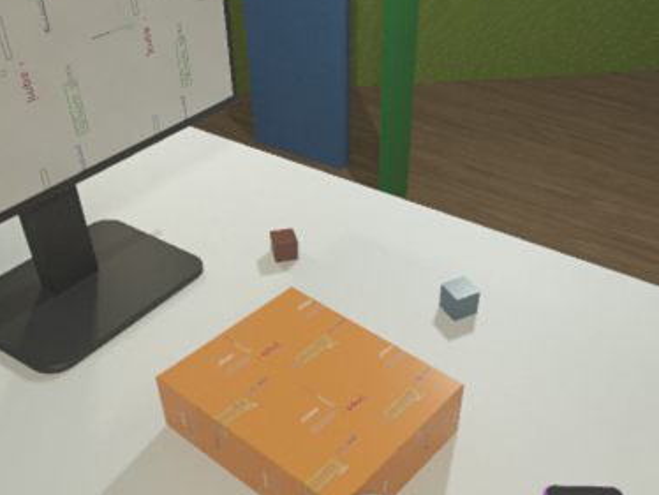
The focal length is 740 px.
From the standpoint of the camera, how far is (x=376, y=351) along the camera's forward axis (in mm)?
664

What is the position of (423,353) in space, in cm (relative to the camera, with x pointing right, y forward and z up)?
(9.7, 75.1, -10.9)

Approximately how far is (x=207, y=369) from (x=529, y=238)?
1.857 m

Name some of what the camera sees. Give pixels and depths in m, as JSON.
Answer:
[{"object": "box", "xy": [310, 407], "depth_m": 0.611}, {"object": "block", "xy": [459, 298], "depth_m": 0.773}, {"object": "cube", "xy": [284, 245], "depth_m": 0.866}]

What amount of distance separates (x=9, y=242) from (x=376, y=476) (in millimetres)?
570

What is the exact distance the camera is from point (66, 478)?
25.04 inches

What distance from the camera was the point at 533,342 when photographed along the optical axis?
76.1 cm

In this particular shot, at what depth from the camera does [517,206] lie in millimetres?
2497

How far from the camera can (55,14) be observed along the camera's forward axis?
0.702m

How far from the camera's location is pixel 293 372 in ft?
2.115

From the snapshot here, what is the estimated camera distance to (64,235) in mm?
800

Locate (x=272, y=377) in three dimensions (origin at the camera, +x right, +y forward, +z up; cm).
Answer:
(-4.8, 64.0, -11.3)

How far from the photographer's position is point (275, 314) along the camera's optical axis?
0.708 metres
